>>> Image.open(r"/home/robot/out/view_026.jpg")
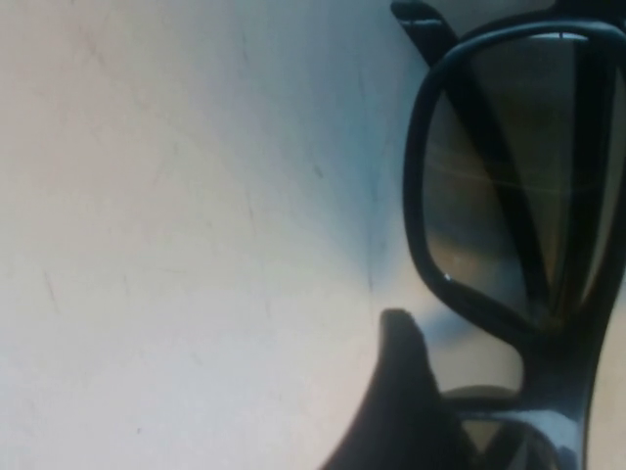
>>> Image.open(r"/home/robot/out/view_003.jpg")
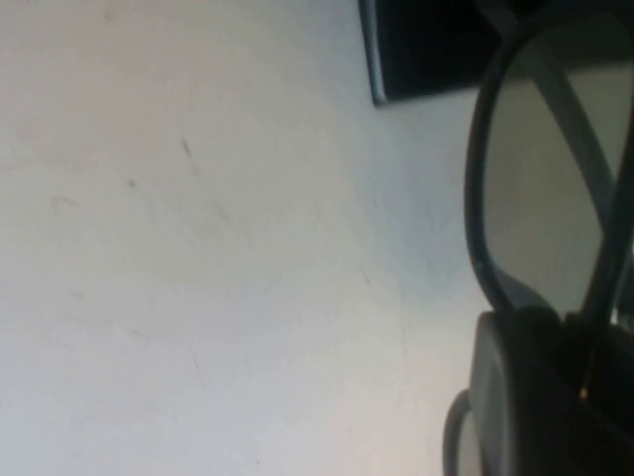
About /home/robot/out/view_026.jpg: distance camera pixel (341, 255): Roughly 5.5 inches.
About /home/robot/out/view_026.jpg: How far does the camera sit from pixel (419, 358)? Roughly 3.7 inches.
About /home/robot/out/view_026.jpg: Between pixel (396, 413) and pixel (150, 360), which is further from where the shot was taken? Pixel (150, 360).
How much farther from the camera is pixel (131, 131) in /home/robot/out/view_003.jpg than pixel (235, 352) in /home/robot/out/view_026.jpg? 2.0 inches.
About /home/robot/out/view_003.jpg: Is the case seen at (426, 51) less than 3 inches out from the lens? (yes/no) No.
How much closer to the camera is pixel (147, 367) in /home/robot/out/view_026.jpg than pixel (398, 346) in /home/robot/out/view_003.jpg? 3.0 inches.
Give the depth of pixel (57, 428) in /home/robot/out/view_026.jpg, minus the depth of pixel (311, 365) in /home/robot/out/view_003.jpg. -2.8 inches.
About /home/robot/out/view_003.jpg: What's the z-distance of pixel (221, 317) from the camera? Roughly 8.5 inches.
